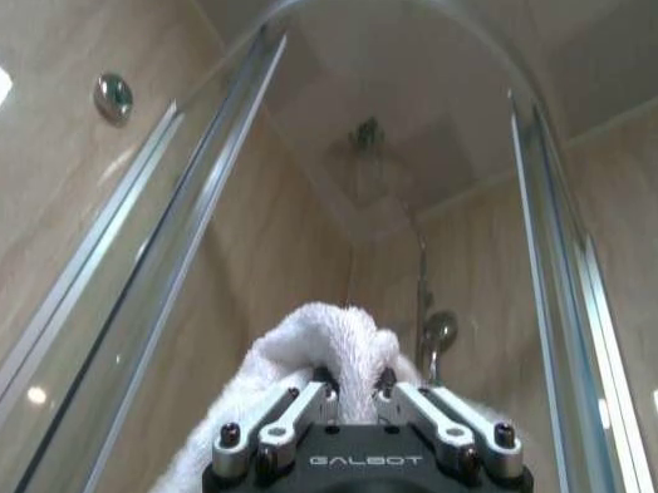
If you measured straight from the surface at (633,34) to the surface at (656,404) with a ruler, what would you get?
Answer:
about 76.9 cm
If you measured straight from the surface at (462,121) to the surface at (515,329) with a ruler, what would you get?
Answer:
about 54.2 cm
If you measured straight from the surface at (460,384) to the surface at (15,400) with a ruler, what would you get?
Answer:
about 102.3 cm
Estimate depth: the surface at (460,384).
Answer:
about 115.9 cm
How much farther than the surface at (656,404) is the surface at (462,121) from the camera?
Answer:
about 52.6 cm
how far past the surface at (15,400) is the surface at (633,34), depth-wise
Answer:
about 43.2 cm
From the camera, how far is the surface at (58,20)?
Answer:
about 98.0 cm
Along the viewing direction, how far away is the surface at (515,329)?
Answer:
about 115.2 cm
